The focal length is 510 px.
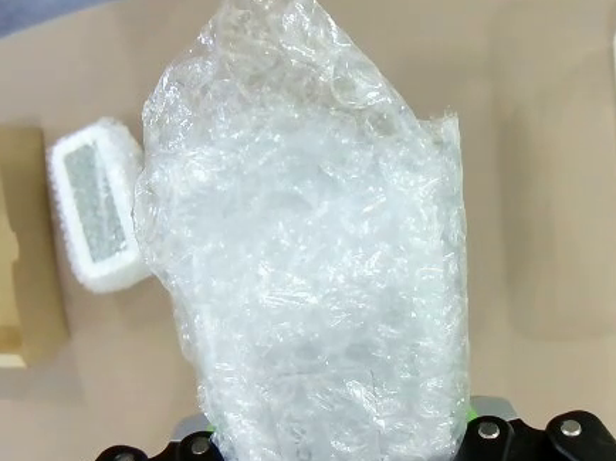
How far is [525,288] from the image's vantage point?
46.6cm

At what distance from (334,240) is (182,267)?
27mm

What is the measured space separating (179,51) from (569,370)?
1.678 ft

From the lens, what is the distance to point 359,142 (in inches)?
3.29

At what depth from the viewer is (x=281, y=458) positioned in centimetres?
9.5

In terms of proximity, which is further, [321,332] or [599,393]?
[599,393]

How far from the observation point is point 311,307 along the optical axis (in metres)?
0.089

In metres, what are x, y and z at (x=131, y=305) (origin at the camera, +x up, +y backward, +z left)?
(-0.080, -0.525, 0.189)

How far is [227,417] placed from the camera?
94 millimetres

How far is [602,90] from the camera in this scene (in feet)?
1.410

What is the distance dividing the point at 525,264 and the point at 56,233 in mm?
493

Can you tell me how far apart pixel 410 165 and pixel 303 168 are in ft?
0.059

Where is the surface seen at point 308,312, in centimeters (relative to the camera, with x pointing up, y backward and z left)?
(-1.4, -8.9, 0.0)

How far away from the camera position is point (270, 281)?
0.088m

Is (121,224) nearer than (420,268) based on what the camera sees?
No

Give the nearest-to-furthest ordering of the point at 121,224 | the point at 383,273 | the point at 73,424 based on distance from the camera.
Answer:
the point at 383,273 < the point at 121,224 < the point at 73,424

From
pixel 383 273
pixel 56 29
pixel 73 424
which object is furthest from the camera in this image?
pixel 73 424

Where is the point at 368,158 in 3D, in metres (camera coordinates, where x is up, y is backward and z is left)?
(0.012, -0.084, -0.010)

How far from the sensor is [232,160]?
0.276ft

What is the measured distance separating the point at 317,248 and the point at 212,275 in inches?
0.75

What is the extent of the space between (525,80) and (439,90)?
0.278 feet

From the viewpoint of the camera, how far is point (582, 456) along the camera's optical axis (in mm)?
87
